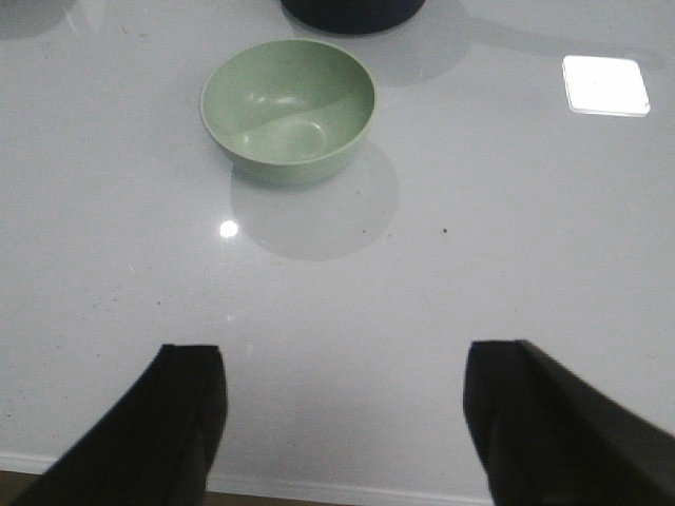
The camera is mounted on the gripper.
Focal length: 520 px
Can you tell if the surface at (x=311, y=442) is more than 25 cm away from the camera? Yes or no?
Yes

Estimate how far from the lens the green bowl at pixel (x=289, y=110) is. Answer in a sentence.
It's 47.1 cm away.

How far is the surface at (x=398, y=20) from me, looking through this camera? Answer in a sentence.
The depth is 52.0 cm.

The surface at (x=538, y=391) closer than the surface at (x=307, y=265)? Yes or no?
Yes

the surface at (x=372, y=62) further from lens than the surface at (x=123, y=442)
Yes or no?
Yes

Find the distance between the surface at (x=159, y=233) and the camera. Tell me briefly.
Estimated at 40.1 cm.

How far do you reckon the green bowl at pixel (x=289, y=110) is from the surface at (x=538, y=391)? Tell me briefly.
Close to 41.4 cm.

